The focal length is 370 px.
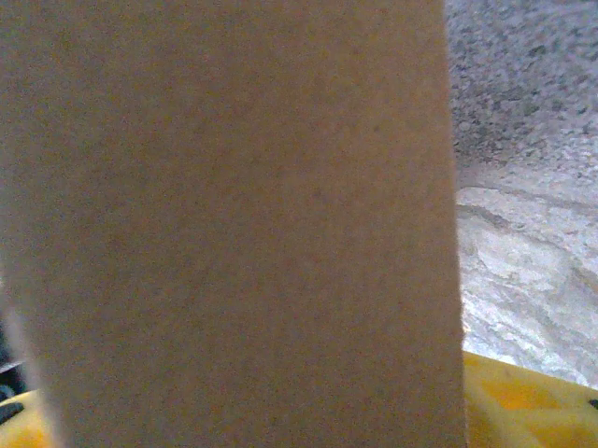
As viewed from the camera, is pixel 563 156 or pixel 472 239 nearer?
pixel 563 156

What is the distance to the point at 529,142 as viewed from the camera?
8.4 cm

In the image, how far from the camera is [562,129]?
3.04 inches

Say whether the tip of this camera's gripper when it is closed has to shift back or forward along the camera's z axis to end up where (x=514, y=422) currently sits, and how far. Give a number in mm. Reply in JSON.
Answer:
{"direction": "back", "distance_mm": 37}

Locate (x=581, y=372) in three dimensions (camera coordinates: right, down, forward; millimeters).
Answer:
(73, 39, 94)

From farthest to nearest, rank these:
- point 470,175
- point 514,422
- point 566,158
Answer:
point 470,175, point 566,158, point 514,422

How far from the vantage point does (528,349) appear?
0.106 meters

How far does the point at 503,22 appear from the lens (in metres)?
0.079

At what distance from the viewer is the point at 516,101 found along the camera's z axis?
3.27 inches

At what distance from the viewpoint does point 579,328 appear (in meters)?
0.090

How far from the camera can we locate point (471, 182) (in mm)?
102

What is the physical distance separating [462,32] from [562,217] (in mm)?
50

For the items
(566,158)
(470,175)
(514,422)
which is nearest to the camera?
(514,422)

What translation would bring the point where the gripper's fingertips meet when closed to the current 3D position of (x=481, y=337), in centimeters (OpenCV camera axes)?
(5.9, 0.2, 2.7)

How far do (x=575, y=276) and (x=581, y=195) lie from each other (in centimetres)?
2.1

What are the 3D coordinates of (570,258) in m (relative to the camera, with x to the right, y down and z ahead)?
(0.064, 0.008, 0.086)

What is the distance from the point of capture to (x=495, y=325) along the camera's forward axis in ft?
0.372

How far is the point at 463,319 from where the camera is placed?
124 mm

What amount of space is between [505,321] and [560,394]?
0.157ft

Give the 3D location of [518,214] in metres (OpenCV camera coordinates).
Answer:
(0.056, -0.003, 0.093)

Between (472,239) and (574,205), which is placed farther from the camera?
(472,239)

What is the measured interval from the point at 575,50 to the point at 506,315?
0.237 ft

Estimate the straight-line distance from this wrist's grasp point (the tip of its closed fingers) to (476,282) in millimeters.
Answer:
60

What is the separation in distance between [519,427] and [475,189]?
63 mm
